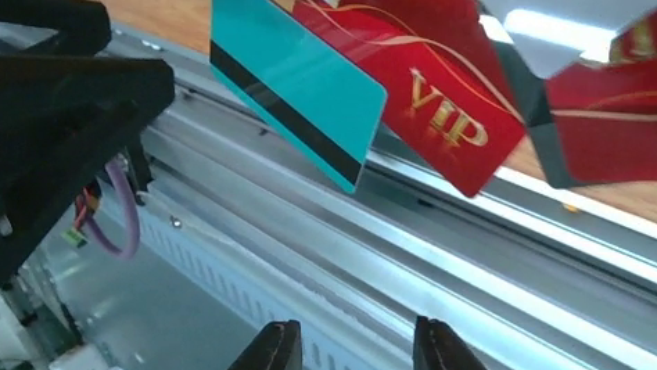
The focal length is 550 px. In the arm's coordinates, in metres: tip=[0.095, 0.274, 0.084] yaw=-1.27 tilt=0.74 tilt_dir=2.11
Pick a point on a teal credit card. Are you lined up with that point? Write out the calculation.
Teal credit card: pixel (297, 83)
Where the gripper would land if it went straight down: (553, 160)
Offset right in the picture ≈ -0.095 m
Offset up in the picture ≈ -0.010 m, ignoring height (the point only appears above the landing spot because of the viewpoint)
Picture right, in the arm's axes = (cos(yaw), sin(yaw)) = (cos(-1.27), sin(-1.27)) = (0.296, -0.955)
Picture up, in the arm's axes = (-sin(yaw), cos(yaw)) = (0.955, 0.296)
Move = offset right * picture right + offset up * picture up = -0.095 * (0.296, -0.955) + (-0.010) * (0.955, 0.296) = (-0.038, 0.088) m
Target = tip + move = (0.095, 0.274) + (-0.038, 0.088) = (0.057, 0.362) m
Distance to move = sqrt((-0.038)^2 + 0.088^2) = 0.096 m
Lined up (within 0.02 m)? 0.096 >= 0.02, so no
